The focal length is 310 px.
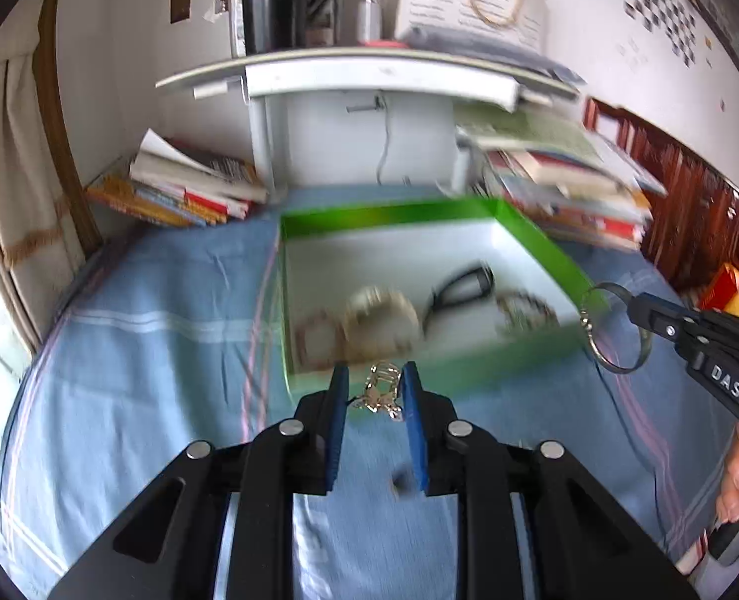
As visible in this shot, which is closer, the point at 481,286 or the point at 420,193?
the point at 481,286

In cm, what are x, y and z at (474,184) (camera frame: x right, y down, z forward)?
(19.9, -22.0, 53.1)

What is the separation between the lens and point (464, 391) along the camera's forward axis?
0.231m

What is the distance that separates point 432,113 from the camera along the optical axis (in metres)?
0.483

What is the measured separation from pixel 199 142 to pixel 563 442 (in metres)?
0.687

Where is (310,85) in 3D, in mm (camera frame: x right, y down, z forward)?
(-50, -179, 208)

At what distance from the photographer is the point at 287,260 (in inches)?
12.65

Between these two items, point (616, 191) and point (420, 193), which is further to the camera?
point (420, 193)

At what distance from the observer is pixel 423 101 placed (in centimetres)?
46.5

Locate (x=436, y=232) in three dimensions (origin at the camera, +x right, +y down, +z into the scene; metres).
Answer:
(0.083, -0.083, 0.365)

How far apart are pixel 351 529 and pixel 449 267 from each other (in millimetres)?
297

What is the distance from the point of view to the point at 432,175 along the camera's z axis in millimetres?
578

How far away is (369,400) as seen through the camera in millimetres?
125

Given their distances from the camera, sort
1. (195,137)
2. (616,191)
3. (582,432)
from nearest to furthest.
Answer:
(582,432), (616,191), (195,137)

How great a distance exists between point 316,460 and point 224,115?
576mm

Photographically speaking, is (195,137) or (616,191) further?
(195,137)

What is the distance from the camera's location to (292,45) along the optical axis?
0.226m

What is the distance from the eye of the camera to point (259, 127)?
40.3cm

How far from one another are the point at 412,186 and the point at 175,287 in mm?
450

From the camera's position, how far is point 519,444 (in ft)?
0.673

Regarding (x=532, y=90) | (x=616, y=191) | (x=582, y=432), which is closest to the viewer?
(x=582, y=432)

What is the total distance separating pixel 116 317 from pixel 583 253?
657mm

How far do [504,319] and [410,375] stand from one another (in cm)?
22.7
